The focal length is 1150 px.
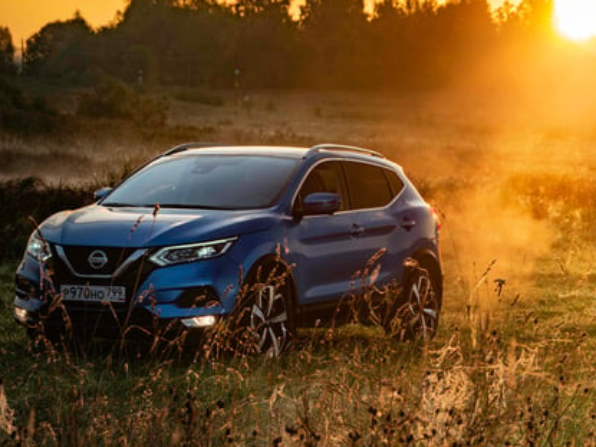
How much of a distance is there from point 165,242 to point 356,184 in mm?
2507

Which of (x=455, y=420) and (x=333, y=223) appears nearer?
(x=455, y=420)

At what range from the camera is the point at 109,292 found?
856cm

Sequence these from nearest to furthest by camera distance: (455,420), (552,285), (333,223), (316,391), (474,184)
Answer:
(455,420) → (316,391) → (333,223) → (552,285) → (474,184)

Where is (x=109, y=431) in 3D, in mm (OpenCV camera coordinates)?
(-900, 996, 5508)

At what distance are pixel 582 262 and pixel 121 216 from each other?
11.1 metres

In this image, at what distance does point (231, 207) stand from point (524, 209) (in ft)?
53.7

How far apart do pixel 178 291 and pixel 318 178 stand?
2103mm

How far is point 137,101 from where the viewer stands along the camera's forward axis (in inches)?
2396

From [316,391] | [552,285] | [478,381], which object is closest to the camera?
[478,381]

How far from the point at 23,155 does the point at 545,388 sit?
1178 inches

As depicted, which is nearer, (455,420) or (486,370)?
(455,420)

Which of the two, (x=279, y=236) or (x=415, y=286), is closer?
(x=279, y=236)

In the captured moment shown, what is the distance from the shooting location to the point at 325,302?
380 inches

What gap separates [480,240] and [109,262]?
12948 mm

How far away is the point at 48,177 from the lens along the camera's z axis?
31645 mm

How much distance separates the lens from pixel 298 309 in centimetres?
932

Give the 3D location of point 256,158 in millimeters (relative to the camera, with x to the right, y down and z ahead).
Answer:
(-367, -570, 10145)

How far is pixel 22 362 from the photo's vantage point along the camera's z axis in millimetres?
9270

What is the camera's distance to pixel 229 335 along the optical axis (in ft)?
27.7

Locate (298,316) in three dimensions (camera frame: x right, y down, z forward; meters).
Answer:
(0.00, 0.76, 9.35)

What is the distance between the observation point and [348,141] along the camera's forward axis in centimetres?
5733

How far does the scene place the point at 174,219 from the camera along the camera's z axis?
8.95m
